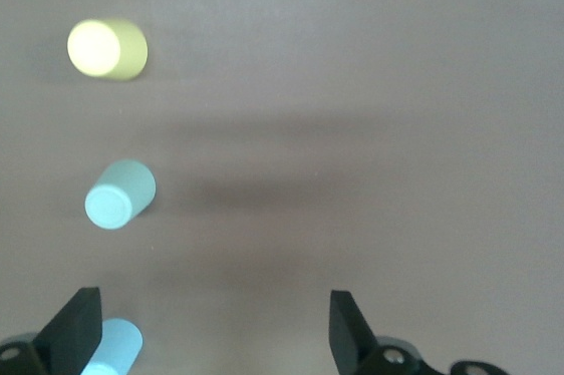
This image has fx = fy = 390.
* **lateral move to align with the yellow cup at pixel (107, 48):** left by 0.131m
* **the yellow cup at pixel (107, 48) forward offset from the jaw tips along the gripper's pointing direction:** 0.262m
* **wrist frame vert delta from the gripper's centerline to the yellow cup at pixel (107, 48):** up by 0.146m
